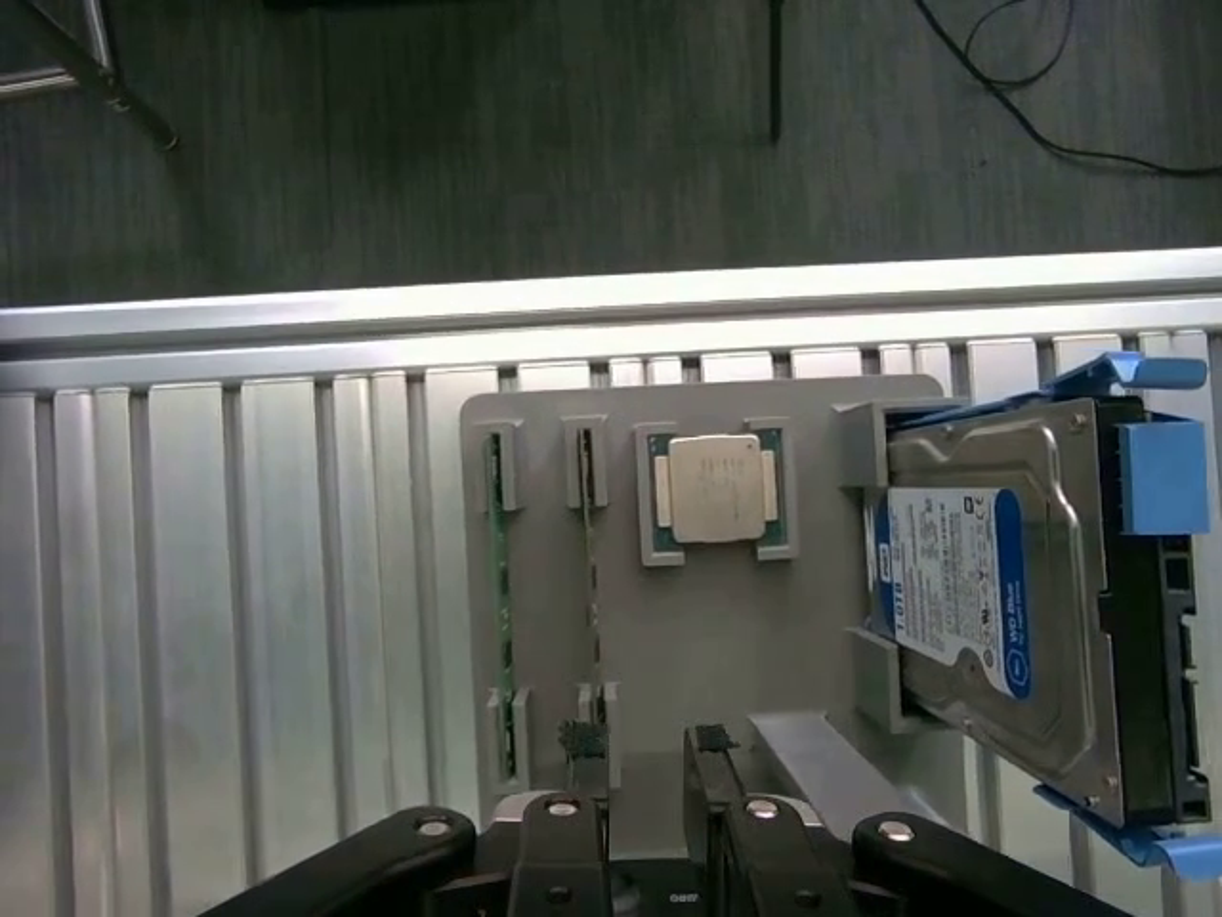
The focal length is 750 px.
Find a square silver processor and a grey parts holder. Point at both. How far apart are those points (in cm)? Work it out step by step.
Square silver processor: pixel (715, 472), depth ≈ 30.6 cm
Grey parts holder: pixel (718, 635), depth ≈ 31.7 cm
Offset in the image plane ≈ 6.8 cm
Depth offset = 31.7 - 30.6 = 1.1 cm
Distance = √(offset in the image plane² + depth offset²) = √(6.8² + 1.1²) = 6.9 cm
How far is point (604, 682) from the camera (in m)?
0.313
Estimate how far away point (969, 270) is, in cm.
33.5
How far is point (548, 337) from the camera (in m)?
0.329
